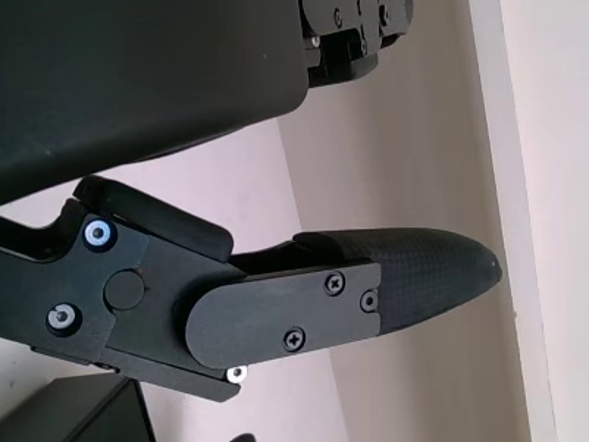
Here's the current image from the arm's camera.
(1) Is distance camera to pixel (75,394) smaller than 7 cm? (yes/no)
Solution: No
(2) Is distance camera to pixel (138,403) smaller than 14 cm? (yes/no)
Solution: No
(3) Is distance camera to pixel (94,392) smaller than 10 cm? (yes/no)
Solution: No
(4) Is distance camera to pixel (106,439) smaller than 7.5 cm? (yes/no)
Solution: No
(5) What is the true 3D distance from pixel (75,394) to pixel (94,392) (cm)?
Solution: 0.7 cm
